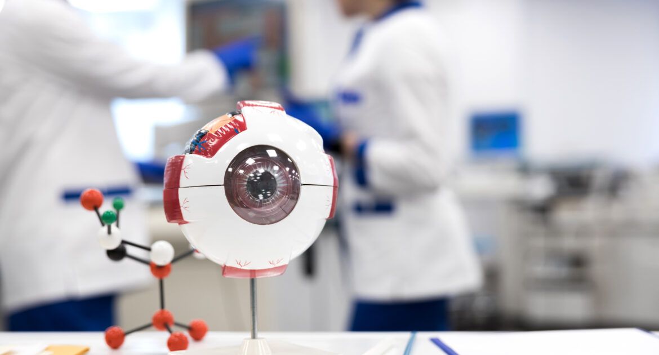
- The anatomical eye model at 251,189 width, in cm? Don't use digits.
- Fourteen centimetres.
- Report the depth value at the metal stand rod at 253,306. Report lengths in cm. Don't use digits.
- Eighty-one centimetres.
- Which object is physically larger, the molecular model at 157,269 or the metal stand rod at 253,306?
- The molecular model.
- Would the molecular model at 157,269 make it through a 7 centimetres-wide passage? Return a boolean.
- False
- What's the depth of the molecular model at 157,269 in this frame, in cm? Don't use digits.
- Eighty-seven centimetres.
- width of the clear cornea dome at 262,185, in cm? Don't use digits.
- Seven centimetres.
